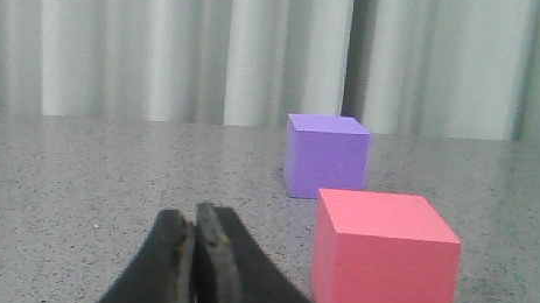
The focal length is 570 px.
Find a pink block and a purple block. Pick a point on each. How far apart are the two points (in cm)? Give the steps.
Pink block: at (385, 263), depth ≈ 28.5 cm
Purple block: at (325, 145), depth ≈ 47.7 cm
Gap across the image ≈ 5.2 cm
Depth gap = 47.7 - 28.5 = 19.2 cm
Total distance = sqrt(gap across the image^2 + depth gap^2) = sqrt(5.2^2 + 19.2^2) = 19.9 cm
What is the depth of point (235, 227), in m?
0.109
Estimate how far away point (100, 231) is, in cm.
41.0
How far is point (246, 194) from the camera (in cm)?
49.3
